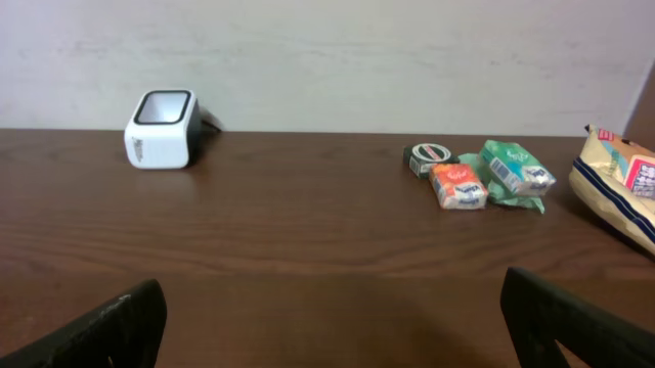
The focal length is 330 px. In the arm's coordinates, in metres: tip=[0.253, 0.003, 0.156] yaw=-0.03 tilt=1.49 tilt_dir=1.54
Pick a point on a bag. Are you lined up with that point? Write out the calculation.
Bag: at (619, 184)
Where the gripper would land if lowered vertically: below the image
Offset right in the image ~ 0.323 m
Offset up in the image ~ 0.248 m
Image right, in the arm's axes = (cos(yaw), sin(yaw)) = (cos(-0.03), sin(-0.03)) = (1.000, -0.030)
Image up, in the arm's axes = (-sin(yaw), cos(yaw)) = (0.030, 1.000)
Move = offset right * image right + offset up * image up = 0.323 * (1.000, -0.030) + 0.248 * (0.030, 1.000) = (0.330, 0.238) m
New position = tip + move = (0.253, 0.003) + (0.330, 0.238) = (0.583, 0.241) m
Distance to move = sqrt(0.330**2 + 0.238**2) = 0.407 m
Lined up (within 0.02 m)? 0.407 >= 0.02, so no
